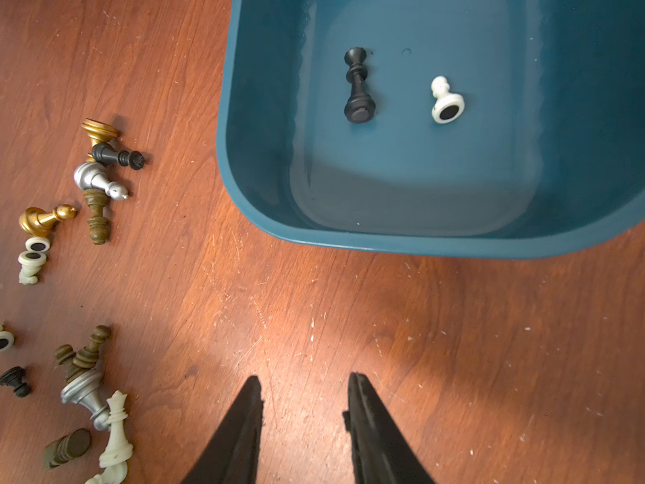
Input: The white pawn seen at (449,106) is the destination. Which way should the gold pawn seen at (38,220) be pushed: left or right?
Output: right
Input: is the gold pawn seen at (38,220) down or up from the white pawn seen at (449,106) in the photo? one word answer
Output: down
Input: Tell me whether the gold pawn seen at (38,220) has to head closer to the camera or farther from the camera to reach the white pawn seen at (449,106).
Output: closer
